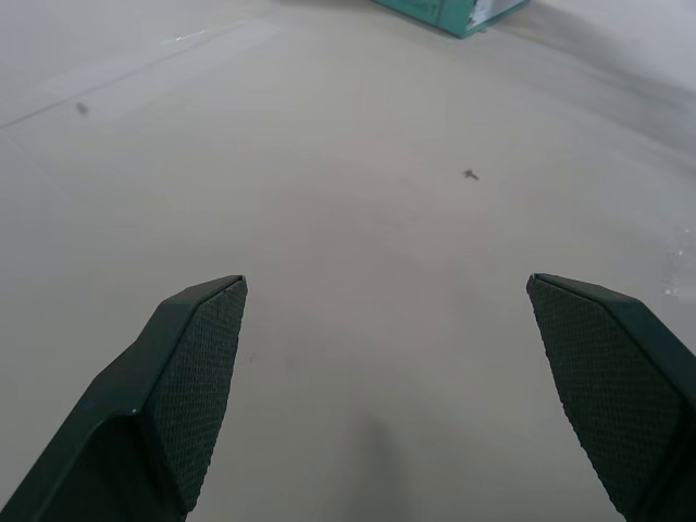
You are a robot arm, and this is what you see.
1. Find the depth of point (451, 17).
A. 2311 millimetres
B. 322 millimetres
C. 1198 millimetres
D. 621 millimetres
B. 322 millimetres
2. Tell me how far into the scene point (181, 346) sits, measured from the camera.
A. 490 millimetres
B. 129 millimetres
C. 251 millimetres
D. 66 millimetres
D. 66 millimetres
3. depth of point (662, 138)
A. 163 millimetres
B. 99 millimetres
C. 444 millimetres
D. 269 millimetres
D. 269 millimetres
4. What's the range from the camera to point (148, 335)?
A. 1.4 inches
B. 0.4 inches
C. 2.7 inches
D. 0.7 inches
C. 2.7 inches
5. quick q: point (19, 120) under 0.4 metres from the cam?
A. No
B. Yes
B. Yes
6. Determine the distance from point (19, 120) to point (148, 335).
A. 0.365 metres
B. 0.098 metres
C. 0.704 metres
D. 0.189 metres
D. 0.189 metres
